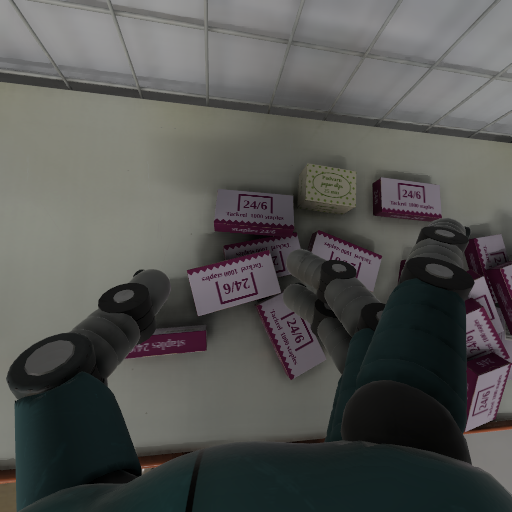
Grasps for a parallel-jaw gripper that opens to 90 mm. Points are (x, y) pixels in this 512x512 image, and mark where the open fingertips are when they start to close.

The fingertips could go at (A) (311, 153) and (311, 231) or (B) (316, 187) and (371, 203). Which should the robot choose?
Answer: A

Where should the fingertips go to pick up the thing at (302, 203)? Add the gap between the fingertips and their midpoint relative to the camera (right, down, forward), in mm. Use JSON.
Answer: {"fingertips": [[322, 222], [323, 164]], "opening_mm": 57, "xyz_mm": [63, -59, 243]}

